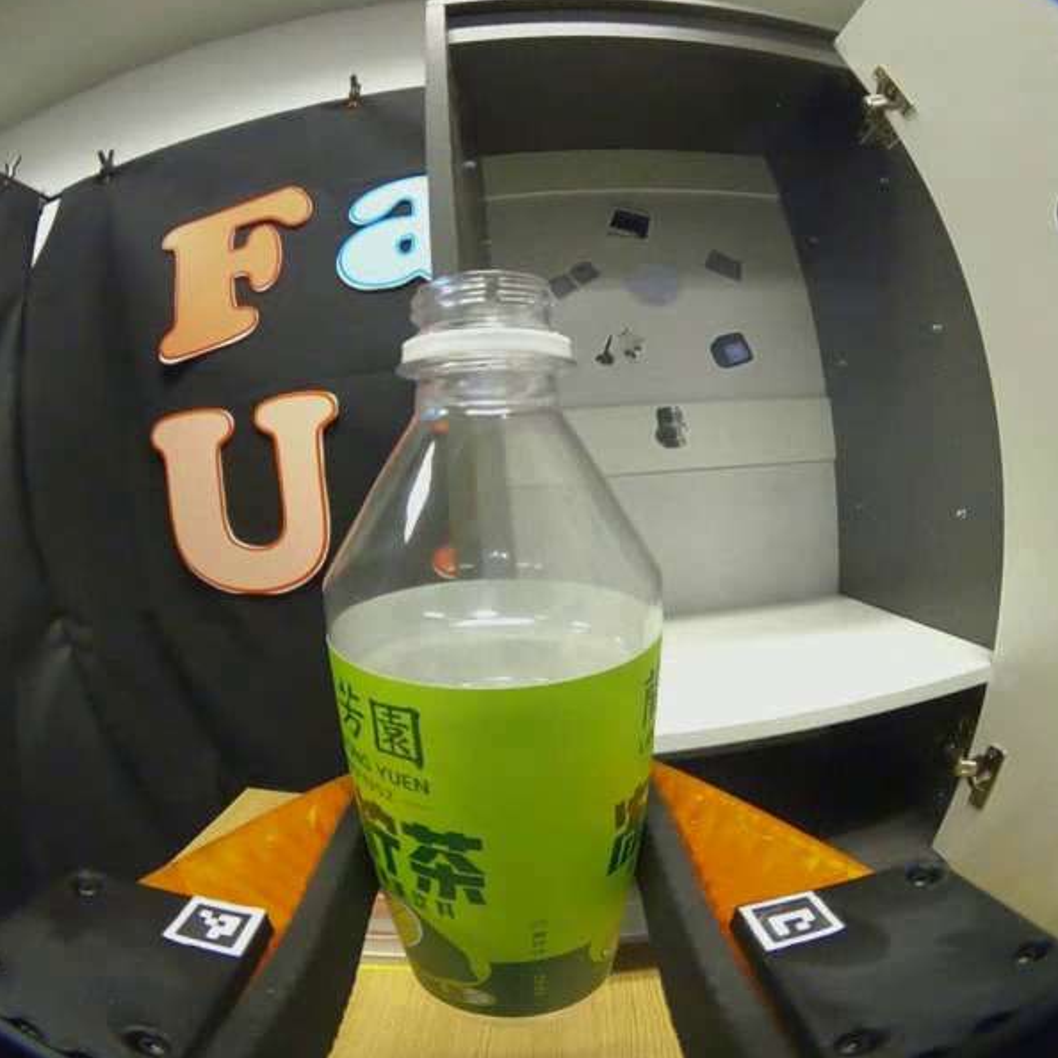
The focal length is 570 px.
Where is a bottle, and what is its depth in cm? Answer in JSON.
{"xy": [494, 583], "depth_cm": 9.0}
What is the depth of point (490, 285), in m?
0.101
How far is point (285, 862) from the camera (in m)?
0.088
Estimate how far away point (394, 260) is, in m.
0.749
